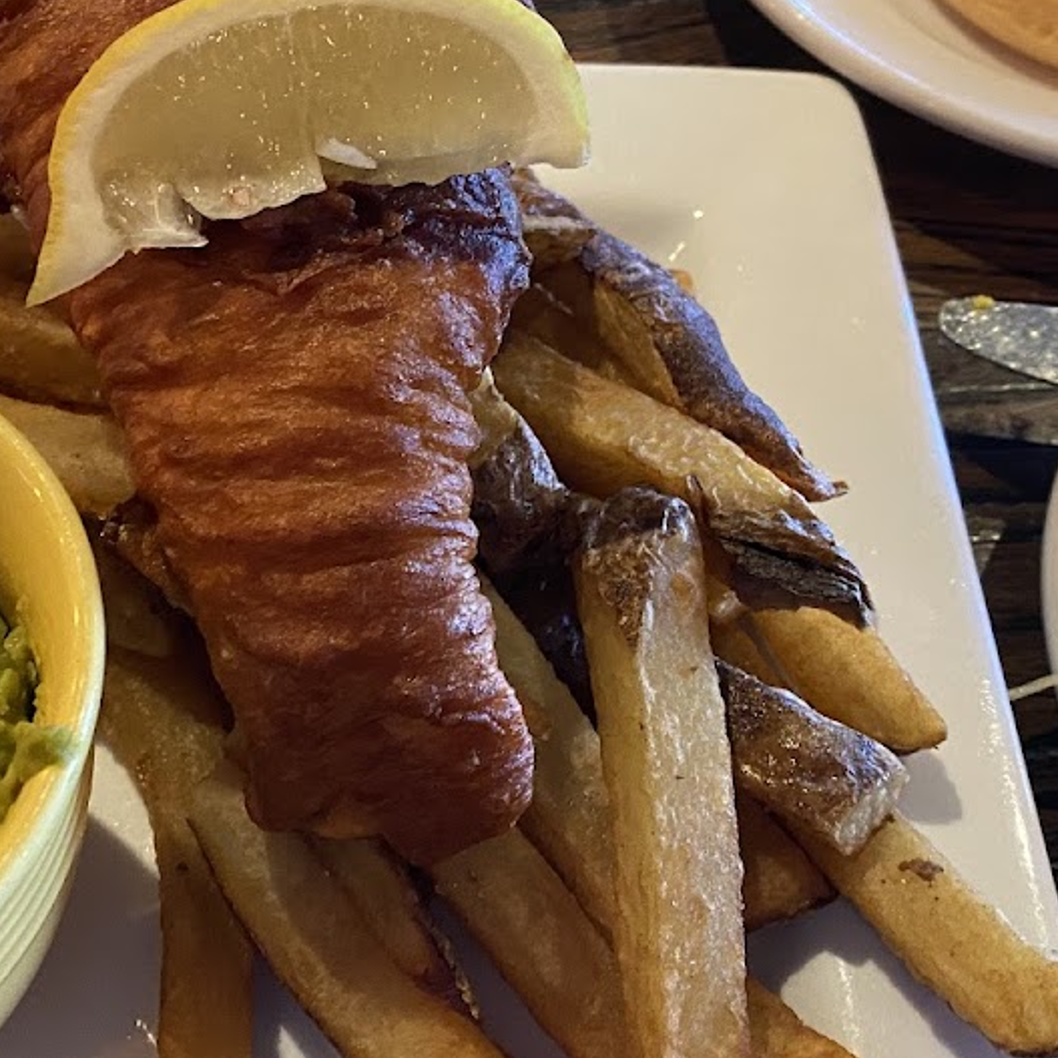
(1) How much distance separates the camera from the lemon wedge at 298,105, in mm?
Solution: about 279 millimetres
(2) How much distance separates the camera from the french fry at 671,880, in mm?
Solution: about 269 millimetres
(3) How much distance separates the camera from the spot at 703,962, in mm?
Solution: about 267 millimetres
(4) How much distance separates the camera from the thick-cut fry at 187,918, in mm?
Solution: about 285 millimetres
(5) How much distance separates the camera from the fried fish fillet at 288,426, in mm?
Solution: about 271 millimetres
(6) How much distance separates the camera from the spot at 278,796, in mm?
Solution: about 274 millimetres
